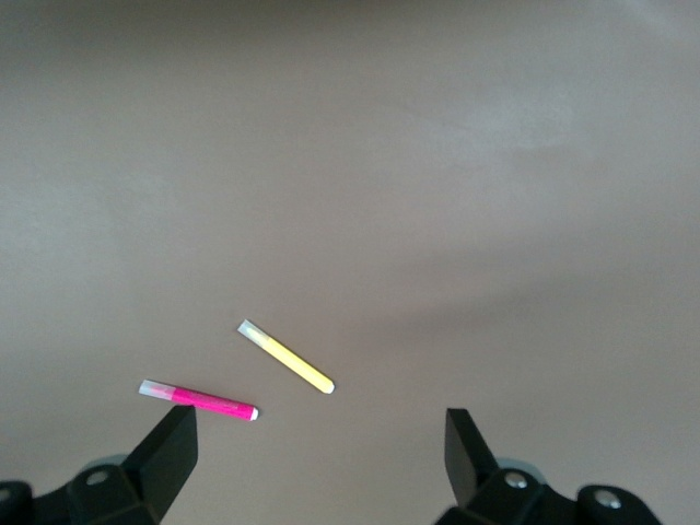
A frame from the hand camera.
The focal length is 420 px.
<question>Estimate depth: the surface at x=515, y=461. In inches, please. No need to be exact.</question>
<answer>21</answer>
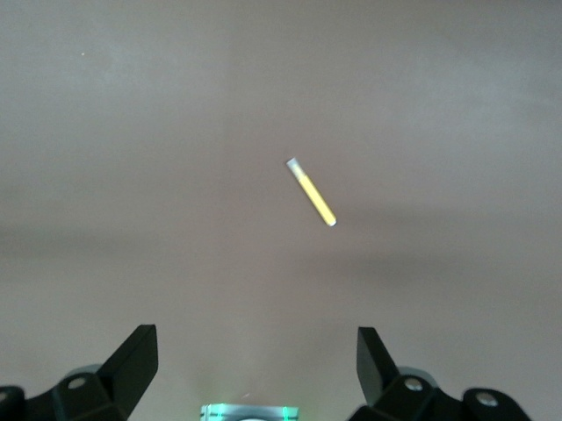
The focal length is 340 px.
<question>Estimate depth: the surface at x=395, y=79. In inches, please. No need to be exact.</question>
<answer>21</answer>
